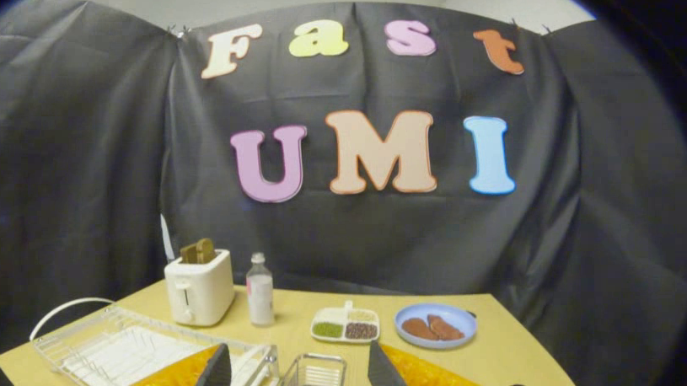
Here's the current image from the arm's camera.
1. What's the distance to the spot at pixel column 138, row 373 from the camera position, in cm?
29.4 cm
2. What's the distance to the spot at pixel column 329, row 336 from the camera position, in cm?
51.5 cm
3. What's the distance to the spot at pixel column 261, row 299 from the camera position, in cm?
56.6 cm
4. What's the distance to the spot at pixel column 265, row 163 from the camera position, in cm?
98.9 cm
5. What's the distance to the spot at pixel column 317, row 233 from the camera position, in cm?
95.1 cm
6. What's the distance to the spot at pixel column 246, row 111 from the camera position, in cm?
101.2 cm
